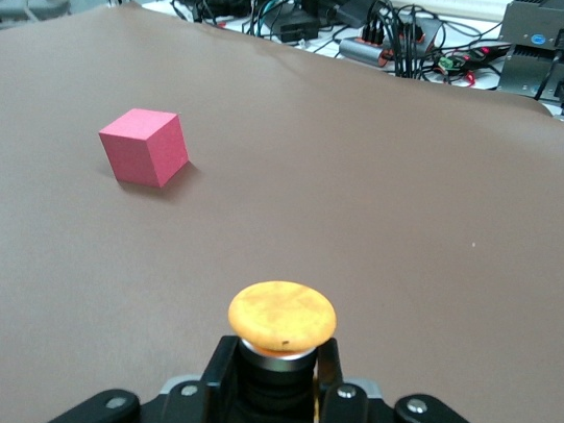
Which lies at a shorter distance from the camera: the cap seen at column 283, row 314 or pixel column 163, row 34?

Between the cap seen at column 283, row 314 and pixel column 163, row 34, the lens is nearest to the cap seen at column 283, row 314.

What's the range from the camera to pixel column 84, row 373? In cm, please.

Pixel column 84, row 373 sits 27.5 centimetres from the camera.

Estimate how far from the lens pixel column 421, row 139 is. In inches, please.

In camera coordinates, pixel column 421, row 139 has a depth of 19.3 inches.

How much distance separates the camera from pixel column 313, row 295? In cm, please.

The range from the camera to pixel column 313, row 295 is 15.3 centimetres.

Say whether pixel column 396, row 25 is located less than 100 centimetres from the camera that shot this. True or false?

True

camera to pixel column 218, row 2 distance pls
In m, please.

From the viewpoint of this photo, pixel column 218, row 2 is 1.010 metres away.

